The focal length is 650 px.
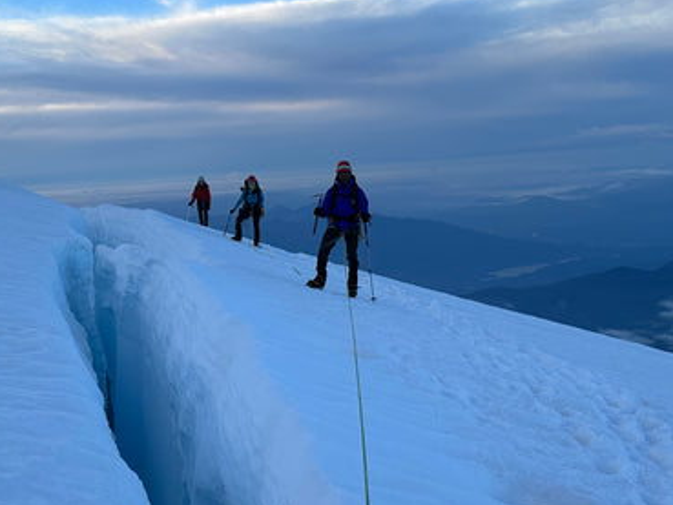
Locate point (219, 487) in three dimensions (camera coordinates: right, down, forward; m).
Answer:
(-1.06, 2.11, 5.60)

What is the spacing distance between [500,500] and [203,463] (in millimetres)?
2801

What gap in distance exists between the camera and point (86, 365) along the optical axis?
21.3 ft

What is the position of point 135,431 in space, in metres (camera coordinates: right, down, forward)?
(-3.08, 2.73, 9.47)

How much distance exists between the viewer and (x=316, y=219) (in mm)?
10849

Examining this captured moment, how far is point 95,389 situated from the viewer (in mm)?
5600

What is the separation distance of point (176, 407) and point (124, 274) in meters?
4.48

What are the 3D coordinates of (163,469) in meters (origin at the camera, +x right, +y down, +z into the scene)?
(-2.20, 2.74, 7.82)

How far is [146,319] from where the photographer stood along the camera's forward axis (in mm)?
9660

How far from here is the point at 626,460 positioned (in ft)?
19.5

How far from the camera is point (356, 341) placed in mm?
8021

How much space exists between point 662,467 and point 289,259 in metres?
11.3

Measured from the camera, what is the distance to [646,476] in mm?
5661

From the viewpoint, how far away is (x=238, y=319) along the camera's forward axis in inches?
292

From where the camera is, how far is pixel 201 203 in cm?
1994

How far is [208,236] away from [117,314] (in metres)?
6.23
